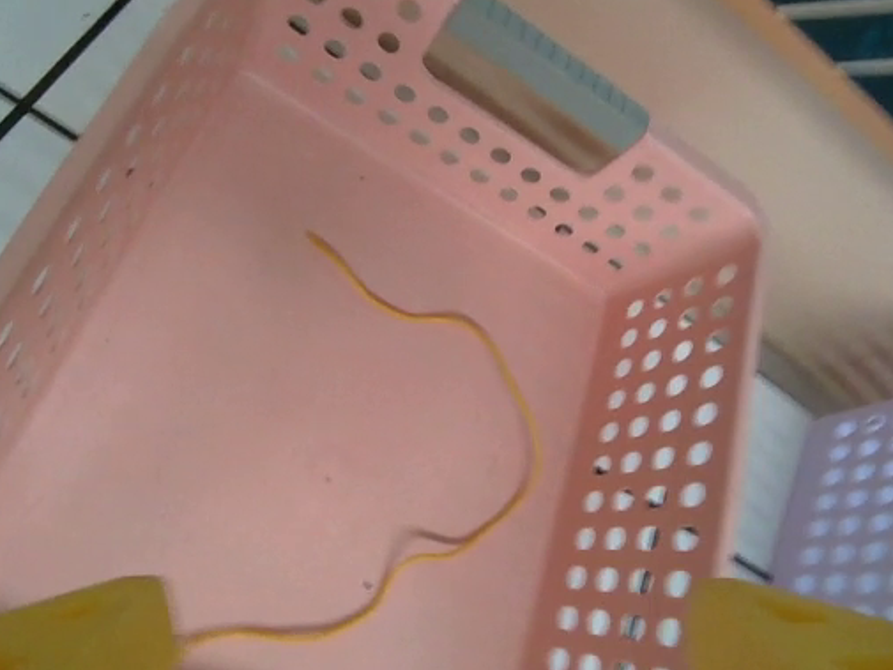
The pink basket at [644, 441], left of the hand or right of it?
Compared with the jaws, the pink basket at [644, 441] is off to the right.

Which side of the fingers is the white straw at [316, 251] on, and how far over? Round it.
I can't find the white straw in this picture.

